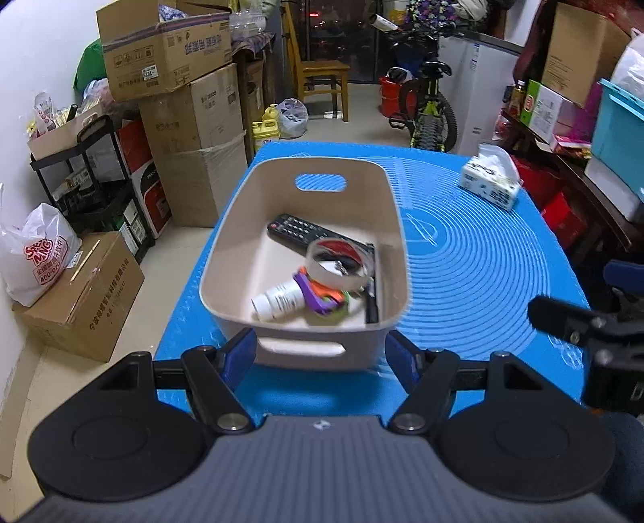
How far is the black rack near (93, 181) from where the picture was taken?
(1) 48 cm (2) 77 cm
(2)
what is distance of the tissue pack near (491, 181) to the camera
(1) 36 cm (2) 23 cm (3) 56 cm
(3)
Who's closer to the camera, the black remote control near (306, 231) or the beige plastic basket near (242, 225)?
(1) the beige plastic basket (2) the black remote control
(1)
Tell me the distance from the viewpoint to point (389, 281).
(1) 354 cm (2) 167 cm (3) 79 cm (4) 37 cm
(4)
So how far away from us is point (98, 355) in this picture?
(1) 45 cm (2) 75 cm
(2)
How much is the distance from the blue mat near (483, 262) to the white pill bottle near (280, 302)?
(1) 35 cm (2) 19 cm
(1)
